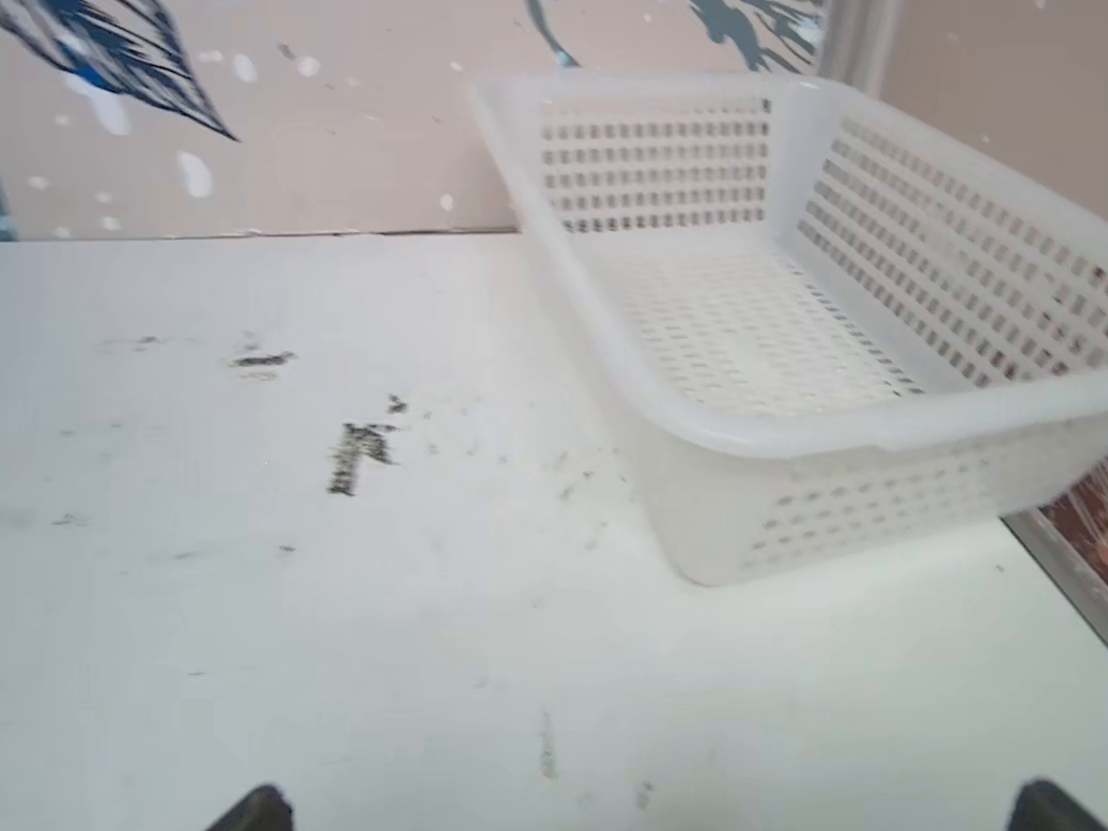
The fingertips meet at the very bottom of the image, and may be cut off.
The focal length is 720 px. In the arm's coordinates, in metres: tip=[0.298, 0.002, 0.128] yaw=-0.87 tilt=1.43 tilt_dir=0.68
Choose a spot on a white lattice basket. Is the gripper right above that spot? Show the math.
White lattice basket: at (855, 441)
Going straight down, the gripper lands: below the image
Offset right in the image ~ 0.060 m
Offset up in the image ~ 0.109 m
Image right, in the arm's axes = (cos(yaw), sin(yaw)) = (cos(-0.87), sin(-0.87)) = (0.645, -0.764)
Image up, in the arm's axes = (-sin(yaw), cos(yaw)) = (0.764, 0.645)
Move = offset right * image right + offset up * image up = 0.060 * (0.645, -0.764) + 0.109 * (0.764, 0.645) = (0.122, 0.024) m
Goal = tip + move = (0.298, 0.002) + (0.122, 0.024) = (0.420, 0.026) m
Distance to move = sqrt(0.122**2 + 0.024**2) = 0.124 m
Lined up (within 0.02 m)? 0.124 >= 0.02, so no
